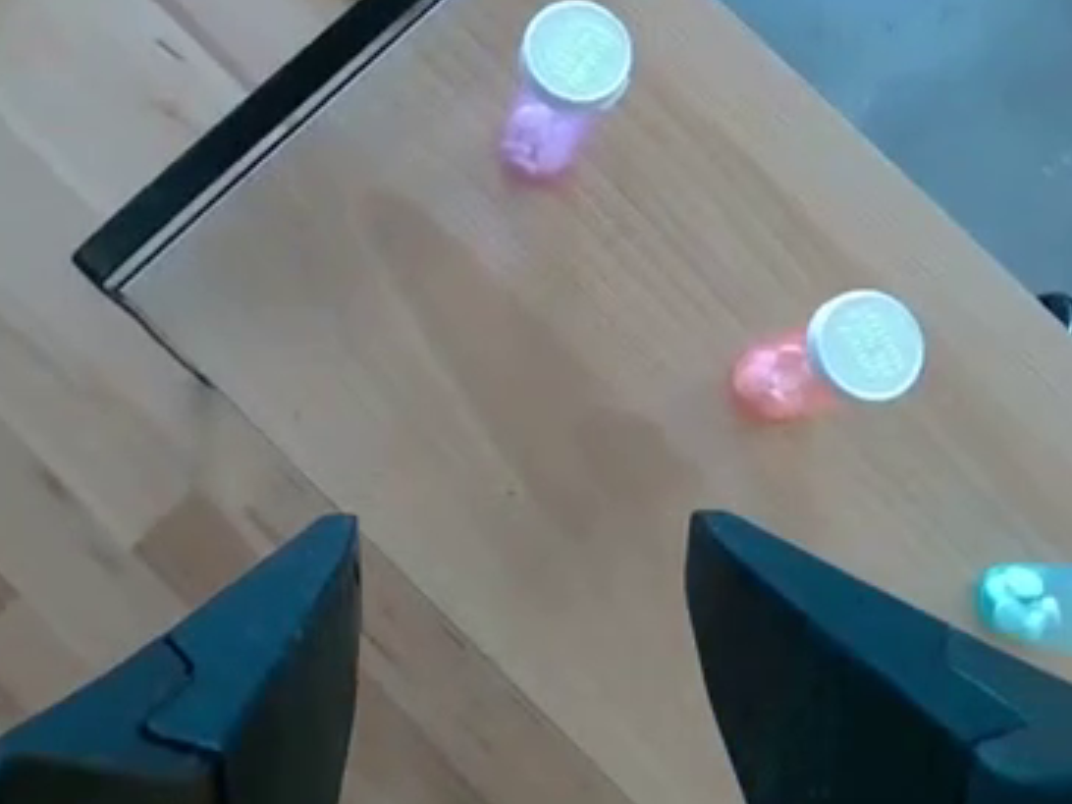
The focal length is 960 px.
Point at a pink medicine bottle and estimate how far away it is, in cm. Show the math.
Position in the image: (578, 45)
Endpoints: (522, 82), (617, 102)
Apparent size = sqrt((617 - 522)^2 + (102 - 82)^2) = 97 px
Physical size ≈ 2.4 cm
Distance from the camera = focal length * physical size / apparent size = 960 * 2.4 / 97 = 23.8 cm
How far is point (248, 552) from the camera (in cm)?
41.1
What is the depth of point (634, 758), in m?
0.265
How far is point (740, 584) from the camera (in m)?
0.091
